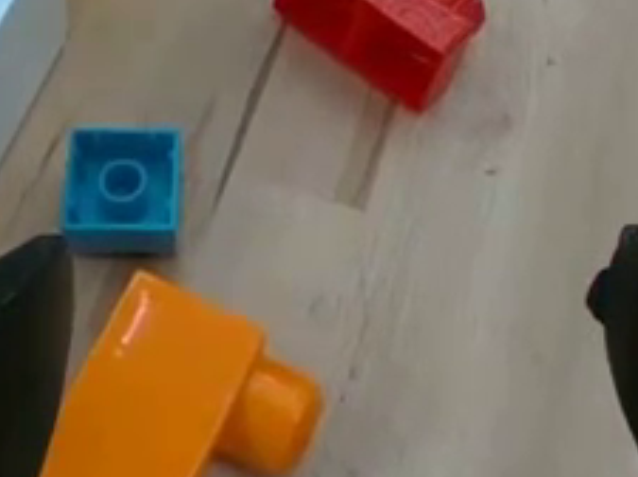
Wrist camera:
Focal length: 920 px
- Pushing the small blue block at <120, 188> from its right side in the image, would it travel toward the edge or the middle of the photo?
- the edge
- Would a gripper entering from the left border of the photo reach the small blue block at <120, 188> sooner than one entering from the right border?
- yes
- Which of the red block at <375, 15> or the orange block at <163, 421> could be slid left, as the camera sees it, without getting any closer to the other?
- the orange block
